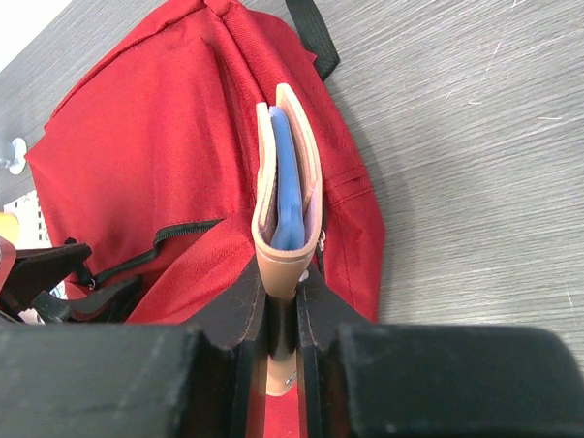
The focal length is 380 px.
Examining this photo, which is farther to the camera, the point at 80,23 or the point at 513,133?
the point at 80,23

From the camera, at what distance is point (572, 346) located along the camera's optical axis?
0.747ft

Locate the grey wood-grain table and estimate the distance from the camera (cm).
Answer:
(482, 130), 26.2 cm

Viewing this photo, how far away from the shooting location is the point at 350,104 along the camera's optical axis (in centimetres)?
31.8

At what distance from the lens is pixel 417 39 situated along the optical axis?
0.951 ft

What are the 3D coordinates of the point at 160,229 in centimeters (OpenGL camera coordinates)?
(-10.0, -0.8, -28.8)

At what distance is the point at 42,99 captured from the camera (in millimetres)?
630

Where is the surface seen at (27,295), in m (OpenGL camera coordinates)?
(-0.205, -0.059, -0.290)

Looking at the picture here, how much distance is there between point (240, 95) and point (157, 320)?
185 mm

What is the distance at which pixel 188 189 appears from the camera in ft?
0.93

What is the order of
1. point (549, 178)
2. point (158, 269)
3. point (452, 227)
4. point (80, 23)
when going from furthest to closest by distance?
1. point (80, 23)
2. point (158, 269)
3. point (452, 227)
4. point (549, 178)

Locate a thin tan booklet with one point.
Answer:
(289, 168)

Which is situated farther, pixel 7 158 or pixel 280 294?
pixel 7 158

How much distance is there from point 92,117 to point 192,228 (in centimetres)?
16.4

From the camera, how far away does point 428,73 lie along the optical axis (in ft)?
0.93

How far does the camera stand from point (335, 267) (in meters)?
0.26

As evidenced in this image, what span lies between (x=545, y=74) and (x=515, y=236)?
10.7 cm

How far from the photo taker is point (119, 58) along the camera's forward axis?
0.34 m

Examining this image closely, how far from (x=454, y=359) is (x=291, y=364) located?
95 mm
